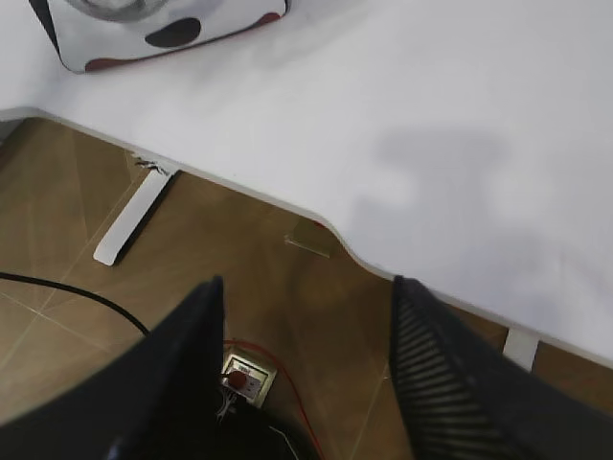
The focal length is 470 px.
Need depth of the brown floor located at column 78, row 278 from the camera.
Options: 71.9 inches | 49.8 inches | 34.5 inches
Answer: 49.8 inches
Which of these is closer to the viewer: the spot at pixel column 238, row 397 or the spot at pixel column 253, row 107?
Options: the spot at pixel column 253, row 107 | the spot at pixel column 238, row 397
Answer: the spot at pixel column 253, row 107
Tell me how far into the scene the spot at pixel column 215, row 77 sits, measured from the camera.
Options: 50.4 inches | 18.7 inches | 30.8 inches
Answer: 18.7 inches
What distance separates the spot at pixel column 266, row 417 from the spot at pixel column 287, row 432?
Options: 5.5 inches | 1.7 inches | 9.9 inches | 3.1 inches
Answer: 3.1 inches
